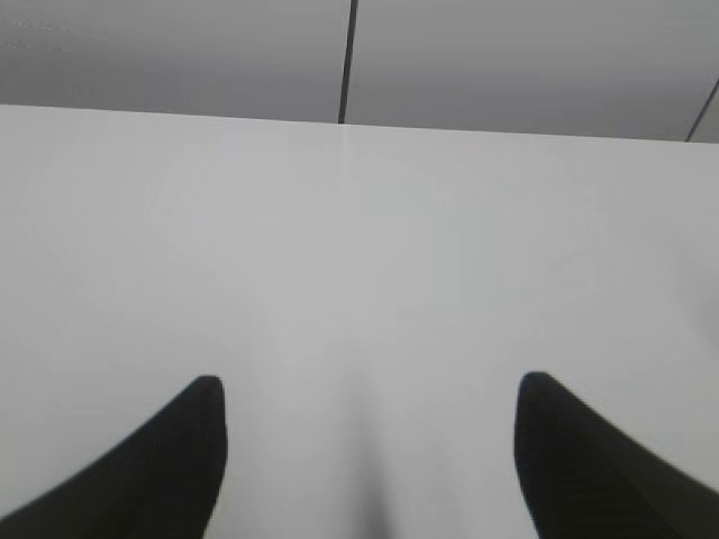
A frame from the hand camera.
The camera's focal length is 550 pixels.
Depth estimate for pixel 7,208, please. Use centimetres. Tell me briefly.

Roughly 29.9 cm from the viewpoint.

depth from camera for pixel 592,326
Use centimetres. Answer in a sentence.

I'd say 27.9 cm.

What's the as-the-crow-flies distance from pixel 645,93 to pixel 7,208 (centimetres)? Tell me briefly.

Around 54.6 cm, point to point.

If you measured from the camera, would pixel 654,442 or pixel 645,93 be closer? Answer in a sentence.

It looks like pixel 654,442 is nearer.

